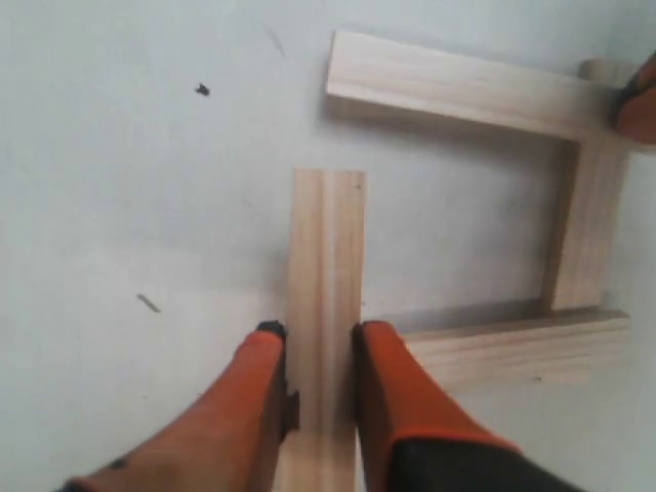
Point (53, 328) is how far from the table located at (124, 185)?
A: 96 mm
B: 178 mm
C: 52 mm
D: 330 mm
C

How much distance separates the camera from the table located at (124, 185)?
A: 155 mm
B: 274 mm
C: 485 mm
A

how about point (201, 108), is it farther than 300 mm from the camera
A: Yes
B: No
B

